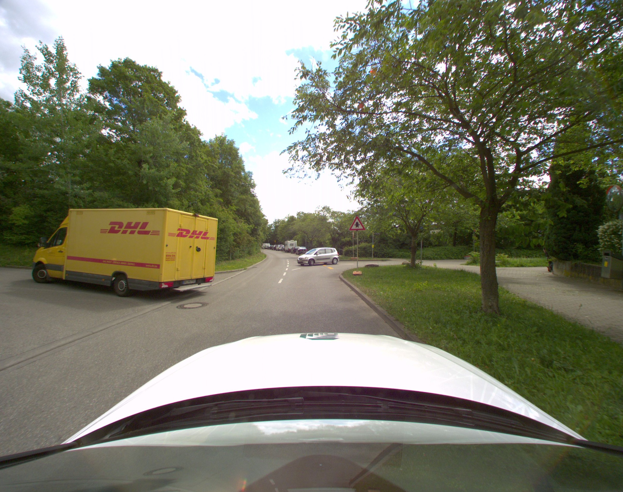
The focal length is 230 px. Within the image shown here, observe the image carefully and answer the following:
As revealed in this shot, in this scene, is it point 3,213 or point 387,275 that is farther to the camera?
point 3,213

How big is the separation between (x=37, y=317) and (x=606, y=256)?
51.1ft

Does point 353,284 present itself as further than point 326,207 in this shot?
No

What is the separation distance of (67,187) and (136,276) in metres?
9.42

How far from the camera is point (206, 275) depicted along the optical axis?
7.85 metres

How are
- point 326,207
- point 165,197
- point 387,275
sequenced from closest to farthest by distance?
point 387,275 → point 165,197 → point 326,207

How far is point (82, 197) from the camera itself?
39.1 feet

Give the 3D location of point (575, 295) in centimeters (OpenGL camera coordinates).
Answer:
(726, -141, -653)

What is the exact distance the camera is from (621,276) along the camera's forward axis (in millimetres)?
7271

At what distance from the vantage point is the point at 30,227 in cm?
1233

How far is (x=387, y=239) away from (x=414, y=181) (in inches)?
930

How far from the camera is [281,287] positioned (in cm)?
915

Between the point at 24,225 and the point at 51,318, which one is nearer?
the point at 51,318

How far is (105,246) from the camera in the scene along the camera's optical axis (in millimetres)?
7392

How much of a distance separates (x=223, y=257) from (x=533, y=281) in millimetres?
19141

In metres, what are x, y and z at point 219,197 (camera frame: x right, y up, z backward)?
(-9.57, 4.60, -23.06)

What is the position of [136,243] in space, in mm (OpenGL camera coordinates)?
(-5333, 37, -6948)

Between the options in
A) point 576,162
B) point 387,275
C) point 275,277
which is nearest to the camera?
point 576,162

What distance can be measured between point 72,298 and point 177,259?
3275 mm

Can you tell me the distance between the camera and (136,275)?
270 inches

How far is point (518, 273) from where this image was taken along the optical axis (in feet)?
39.0

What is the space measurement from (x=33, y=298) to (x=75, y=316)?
2.96 meters

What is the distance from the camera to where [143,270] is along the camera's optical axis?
679cm
